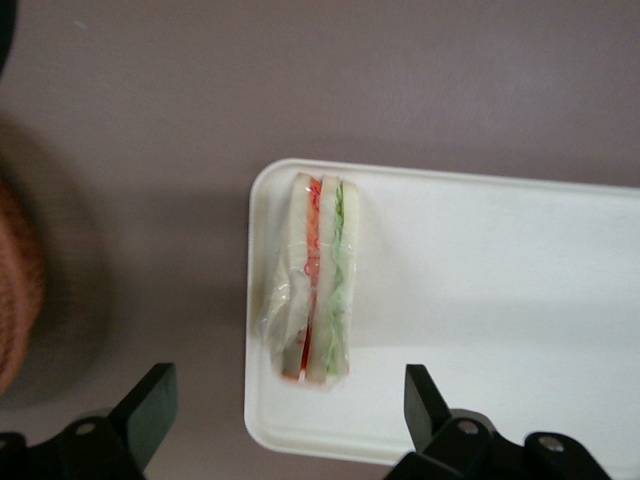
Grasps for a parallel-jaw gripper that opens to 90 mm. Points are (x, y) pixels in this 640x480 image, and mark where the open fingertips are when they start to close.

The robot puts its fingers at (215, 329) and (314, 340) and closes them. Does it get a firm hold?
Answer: No

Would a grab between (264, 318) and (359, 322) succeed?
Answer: Yes

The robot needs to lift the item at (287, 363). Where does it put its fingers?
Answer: [[257, 314], [368, 317]]

